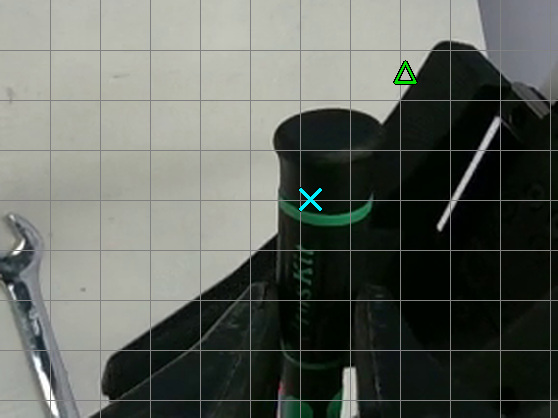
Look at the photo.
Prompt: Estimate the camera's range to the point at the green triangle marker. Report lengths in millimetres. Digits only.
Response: 594

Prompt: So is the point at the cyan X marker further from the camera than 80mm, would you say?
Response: Yep

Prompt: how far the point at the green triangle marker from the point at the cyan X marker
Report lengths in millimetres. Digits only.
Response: 490

